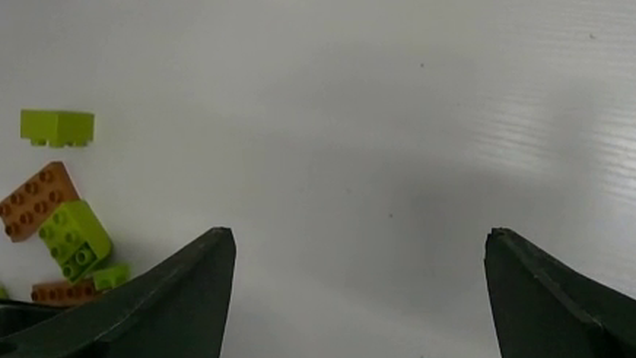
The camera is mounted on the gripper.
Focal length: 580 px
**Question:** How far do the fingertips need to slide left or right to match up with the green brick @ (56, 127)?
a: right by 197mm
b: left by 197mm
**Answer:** b

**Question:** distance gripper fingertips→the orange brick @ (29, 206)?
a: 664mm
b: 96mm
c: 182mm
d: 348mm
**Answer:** d

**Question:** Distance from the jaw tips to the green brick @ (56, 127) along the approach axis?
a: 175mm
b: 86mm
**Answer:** a

